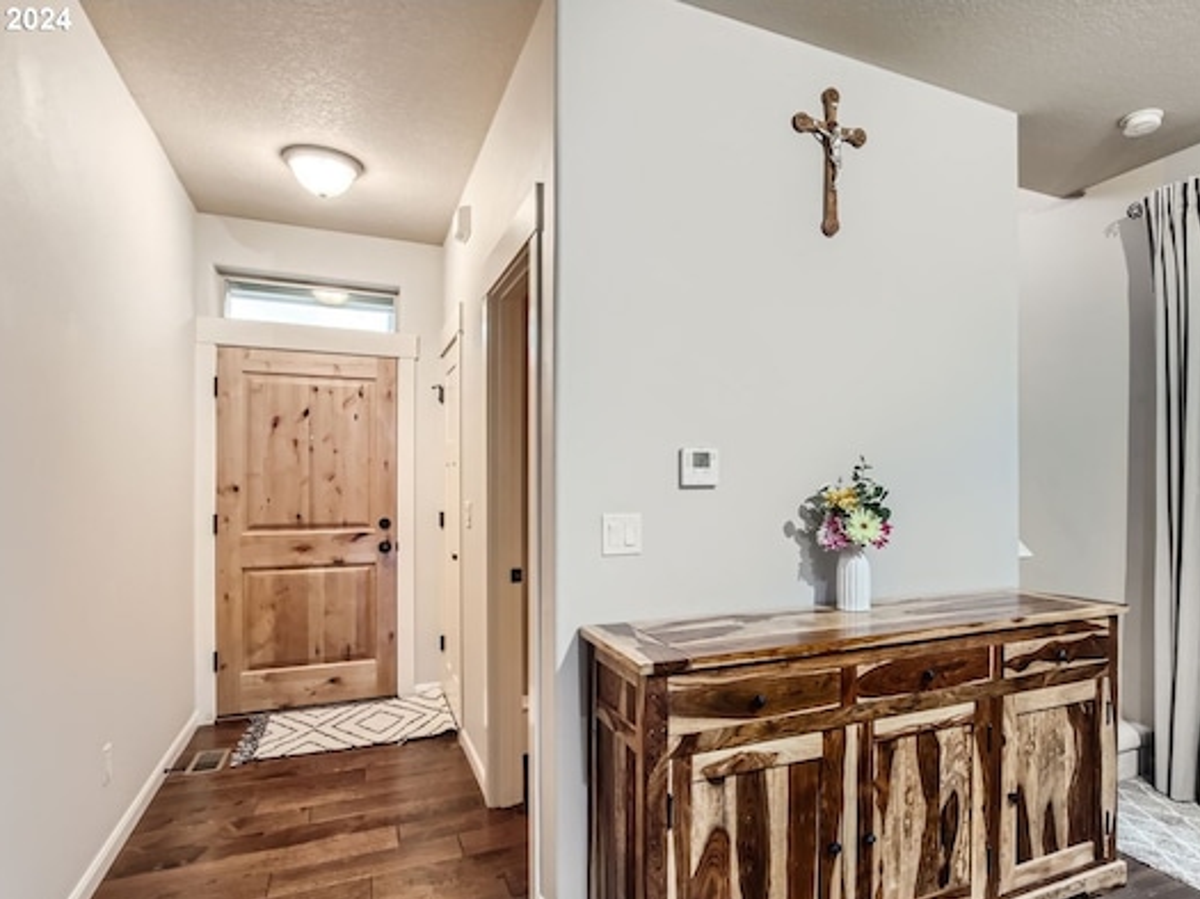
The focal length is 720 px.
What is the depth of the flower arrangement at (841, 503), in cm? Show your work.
Endpoints: (816, 544), (888, 489)
True span ≈ 27.7 cm
Span in the image = √((888 - 816)² + (544 - 489)²) = 91 px
Depth = focal length × true span / span in the image = 720 × 27.7 / 91 = 219.2 cm
